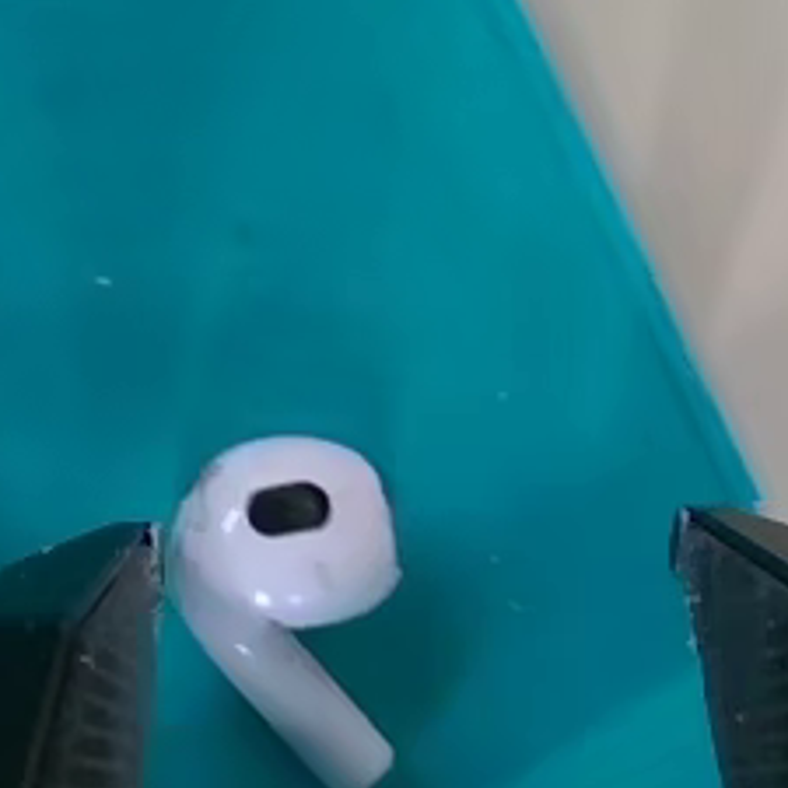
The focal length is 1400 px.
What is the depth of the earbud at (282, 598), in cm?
11.3
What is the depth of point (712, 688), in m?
0.106
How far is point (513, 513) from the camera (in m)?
0.117
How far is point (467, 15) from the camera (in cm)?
11.2
